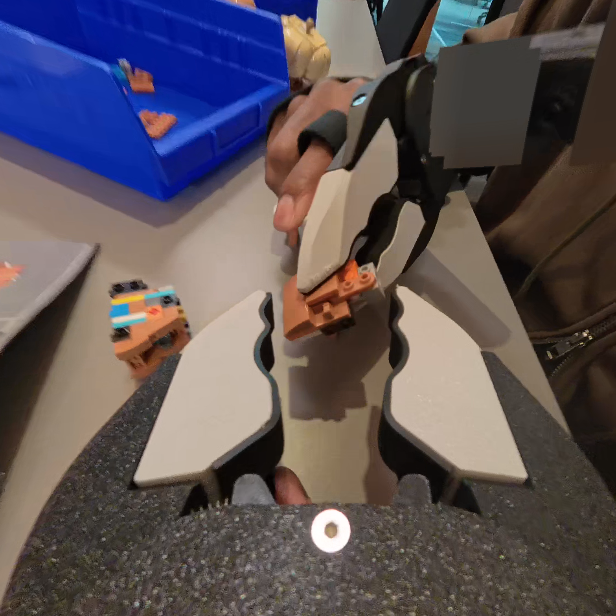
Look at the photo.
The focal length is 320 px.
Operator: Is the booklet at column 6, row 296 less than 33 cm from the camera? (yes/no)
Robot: Yes.
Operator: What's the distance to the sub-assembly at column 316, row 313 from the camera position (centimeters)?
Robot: 14.4 cm.
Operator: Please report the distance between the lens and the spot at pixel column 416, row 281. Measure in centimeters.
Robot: 26.5 cm.
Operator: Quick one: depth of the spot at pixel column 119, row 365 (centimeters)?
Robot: 20.0 cm.
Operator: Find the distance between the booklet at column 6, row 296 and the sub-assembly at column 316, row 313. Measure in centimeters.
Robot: 18.6 cm.
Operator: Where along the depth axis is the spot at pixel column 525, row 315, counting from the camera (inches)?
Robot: 10.0 in.
